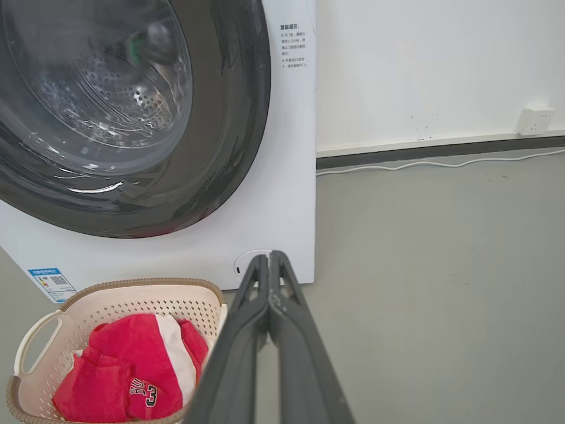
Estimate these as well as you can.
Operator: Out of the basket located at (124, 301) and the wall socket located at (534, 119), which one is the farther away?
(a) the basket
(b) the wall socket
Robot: b
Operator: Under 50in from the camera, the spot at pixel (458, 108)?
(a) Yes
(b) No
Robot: a
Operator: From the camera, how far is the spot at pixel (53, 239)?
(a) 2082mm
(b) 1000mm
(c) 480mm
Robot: c
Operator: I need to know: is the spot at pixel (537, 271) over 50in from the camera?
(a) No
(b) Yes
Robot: a
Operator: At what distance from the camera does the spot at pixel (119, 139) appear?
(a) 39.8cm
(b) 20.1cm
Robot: a
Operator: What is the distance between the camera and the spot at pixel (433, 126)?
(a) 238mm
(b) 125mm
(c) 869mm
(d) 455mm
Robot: c
